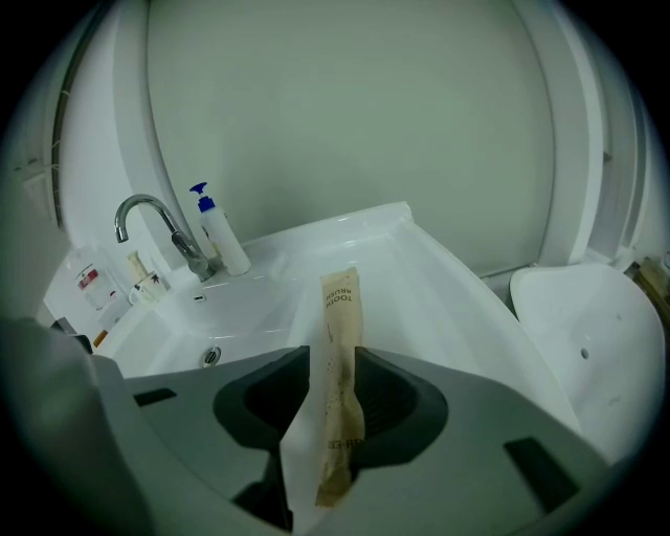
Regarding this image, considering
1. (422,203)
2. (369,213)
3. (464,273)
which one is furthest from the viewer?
(422,203)

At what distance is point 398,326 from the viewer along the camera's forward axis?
0.464ft

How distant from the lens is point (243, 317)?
32.5cm

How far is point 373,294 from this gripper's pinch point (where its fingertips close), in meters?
0.099

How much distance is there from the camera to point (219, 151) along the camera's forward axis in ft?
1.163

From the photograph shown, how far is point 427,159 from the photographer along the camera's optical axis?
35.0 centimetres

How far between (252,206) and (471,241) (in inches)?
29.87

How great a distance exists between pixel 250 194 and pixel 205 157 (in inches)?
8.33

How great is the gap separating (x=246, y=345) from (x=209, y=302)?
5.50 inches

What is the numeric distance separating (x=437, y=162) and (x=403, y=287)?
0.416m

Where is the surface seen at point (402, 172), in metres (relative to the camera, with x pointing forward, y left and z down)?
(0.377, -0.188, -0.263)

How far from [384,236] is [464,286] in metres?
0.191

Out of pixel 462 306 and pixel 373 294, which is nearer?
pixel 462 306

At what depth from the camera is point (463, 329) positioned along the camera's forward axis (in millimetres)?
111

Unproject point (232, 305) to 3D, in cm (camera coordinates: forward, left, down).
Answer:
(31.8, 23.0, 8.5)

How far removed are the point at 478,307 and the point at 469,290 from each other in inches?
0.92

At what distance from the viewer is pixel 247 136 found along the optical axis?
33.8cm

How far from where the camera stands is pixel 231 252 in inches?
11.08

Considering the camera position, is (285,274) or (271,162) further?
(271,162)

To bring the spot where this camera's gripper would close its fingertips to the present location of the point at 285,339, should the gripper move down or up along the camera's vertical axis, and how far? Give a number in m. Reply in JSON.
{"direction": "down", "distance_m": 0.094}

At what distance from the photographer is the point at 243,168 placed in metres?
0.387

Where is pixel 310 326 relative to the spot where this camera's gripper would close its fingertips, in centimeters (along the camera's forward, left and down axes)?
(7.3, 2.1, 1.7)

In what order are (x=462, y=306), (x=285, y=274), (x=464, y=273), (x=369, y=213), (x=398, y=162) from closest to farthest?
(x=462, y=306) < (x=464, y=273) < (x=285, y=274) < (x=369, y=213) < (x=398, y=162)

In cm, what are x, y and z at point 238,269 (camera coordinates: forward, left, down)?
(30.0, 20.1, 0.4)

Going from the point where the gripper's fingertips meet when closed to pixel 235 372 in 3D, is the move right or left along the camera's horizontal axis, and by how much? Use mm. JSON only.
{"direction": "left", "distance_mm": 40}

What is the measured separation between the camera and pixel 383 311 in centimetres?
16.2

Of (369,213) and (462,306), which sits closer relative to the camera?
(462,306)
